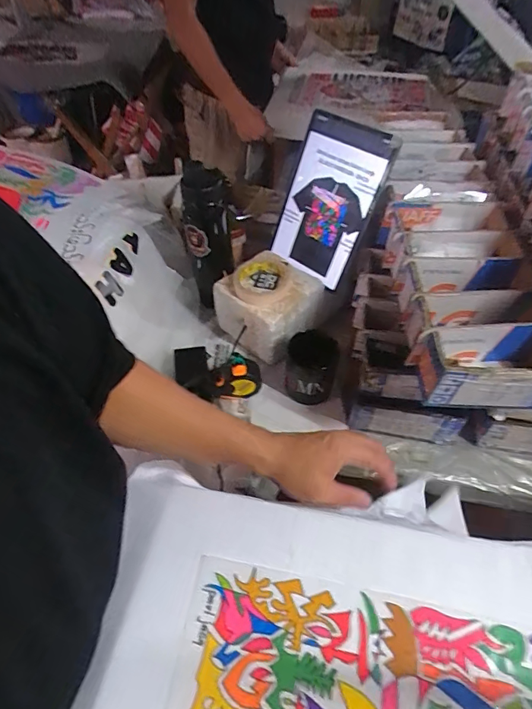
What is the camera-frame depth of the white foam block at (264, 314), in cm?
75.5
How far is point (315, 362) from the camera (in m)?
0.644
